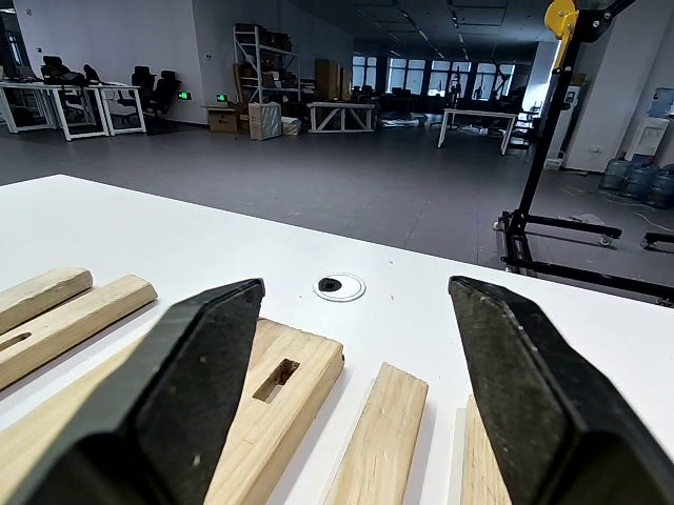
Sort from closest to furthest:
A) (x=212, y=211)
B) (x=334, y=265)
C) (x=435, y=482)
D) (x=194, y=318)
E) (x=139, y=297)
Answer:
(x=194, y=318), (x=435, y=482), (x=139, y=297), (x=334, y=265), (x=212, y=211)

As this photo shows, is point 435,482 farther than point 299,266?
No

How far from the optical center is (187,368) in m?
0.062

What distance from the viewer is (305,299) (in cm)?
34.4

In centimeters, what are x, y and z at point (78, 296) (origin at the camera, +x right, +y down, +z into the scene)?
(-27.1, 2.8, 32.2)

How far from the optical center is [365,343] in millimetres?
289

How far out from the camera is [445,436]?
0.215m

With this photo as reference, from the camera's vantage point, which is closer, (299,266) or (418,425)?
(418,425)

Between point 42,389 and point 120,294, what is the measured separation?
9.4 centimetres

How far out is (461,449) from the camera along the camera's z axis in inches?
8.15

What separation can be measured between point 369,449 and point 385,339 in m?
0.124

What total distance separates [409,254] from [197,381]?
15.76 inches

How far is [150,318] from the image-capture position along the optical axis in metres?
0.304

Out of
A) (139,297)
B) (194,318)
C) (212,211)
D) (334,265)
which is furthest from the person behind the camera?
(212,211)

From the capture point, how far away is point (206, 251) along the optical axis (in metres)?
0.425

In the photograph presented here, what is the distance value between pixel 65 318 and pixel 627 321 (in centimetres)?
53.0

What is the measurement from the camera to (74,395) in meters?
0.197

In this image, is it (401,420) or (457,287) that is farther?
(401,420)

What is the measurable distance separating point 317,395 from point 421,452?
2.98 inches

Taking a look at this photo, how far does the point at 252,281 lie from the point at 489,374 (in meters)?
0.068

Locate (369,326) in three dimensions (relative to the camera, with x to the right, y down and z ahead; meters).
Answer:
(0.022, 0.057, 0.310)

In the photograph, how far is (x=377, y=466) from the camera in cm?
17.1

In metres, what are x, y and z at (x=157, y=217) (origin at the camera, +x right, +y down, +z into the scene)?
(-0.307, -0.083, 0.520)
